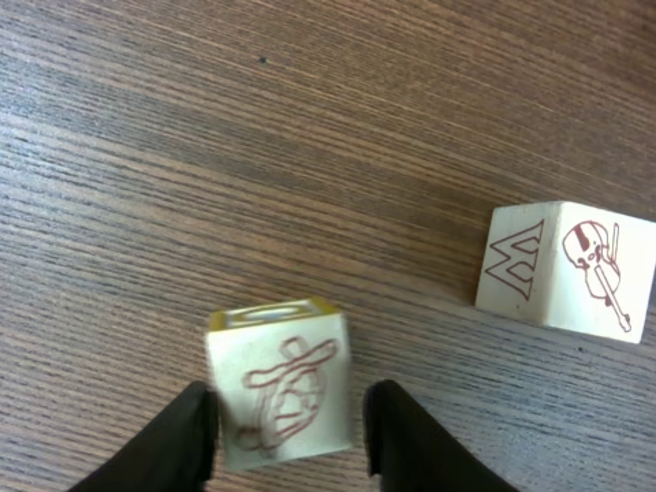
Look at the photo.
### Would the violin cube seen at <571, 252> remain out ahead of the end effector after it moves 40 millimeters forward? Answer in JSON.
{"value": false}

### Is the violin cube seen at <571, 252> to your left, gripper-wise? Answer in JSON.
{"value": false}

